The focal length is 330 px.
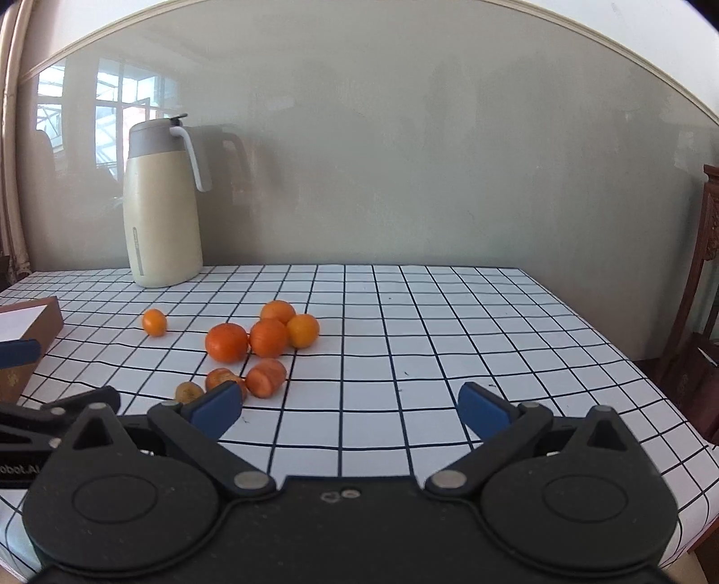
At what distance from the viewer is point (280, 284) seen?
0.51 m

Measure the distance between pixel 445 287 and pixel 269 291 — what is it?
26.1 centimetres

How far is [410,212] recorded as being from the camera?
22.83 inches

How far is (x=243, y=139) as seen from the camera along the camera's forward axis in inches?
20.66

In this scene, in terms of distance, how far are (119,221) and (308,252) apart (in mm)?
422

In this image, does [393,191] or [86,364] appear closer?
[86,364]

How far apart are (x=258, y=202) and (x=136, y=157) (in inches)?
9.35

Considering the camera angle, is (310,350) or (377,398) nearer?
(377,398)

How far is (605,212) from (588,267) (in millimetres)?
134

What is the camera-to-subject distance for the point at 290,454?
0.21 m

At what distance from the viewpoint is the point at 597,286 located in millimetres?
633

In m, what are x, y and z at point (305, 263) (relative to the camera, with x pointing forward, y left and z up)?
(0.615, 0.086, 0.077)

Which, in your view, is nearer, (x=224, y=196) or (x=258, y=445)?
(x=258, y=445)

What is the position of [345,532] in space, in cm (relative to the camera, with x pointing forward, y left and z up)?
(4.4, 0.1, -3.6)

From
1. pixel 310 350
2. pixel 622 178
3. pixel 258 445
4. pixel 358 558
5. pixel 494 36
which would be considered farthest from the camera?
pixel 622 178

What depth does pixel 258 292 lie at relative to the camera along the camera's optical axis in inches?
18.68

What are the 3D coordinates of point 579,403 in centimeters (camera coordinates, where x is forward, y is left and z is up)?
(24.7, -20.8, -9.0)

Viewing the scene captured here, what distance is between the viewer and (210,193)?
56.1 centimetres

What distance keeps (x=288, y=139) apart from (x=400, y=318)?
36.9cm

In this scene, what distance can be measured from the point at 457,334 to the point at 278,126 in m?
0.45

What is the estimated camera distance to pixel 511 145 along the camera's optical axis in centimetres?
52.6

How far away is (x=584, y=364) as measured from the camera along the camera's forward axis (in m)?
0.30

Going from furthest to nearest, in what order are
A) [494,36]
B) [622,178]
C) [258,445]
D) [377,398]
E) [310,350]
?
[622,178], [494,36], [310,350], [377,398], [258,445]
